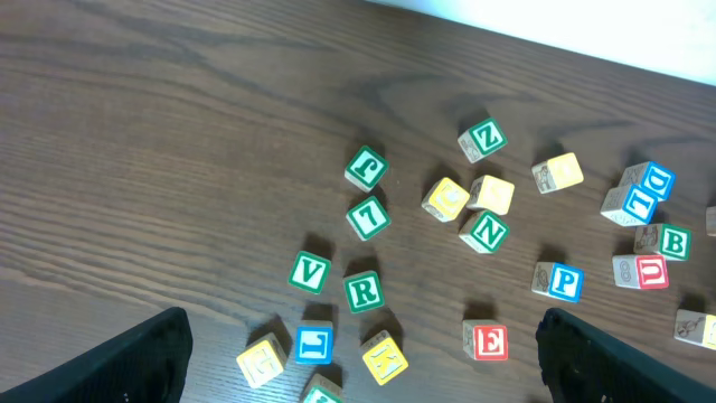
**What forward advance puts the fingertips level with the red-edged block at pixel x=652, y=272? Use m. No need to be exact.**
0.21 m.

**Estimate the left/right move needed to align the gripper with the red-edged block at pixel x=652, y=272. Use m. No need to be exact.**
Right 0.28 m.

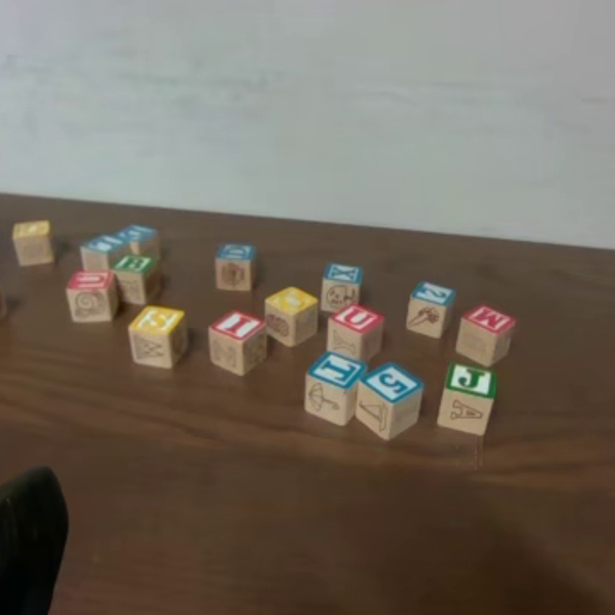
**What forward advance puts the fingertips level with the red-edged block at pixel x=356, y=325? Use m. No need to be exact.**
0.28 m.

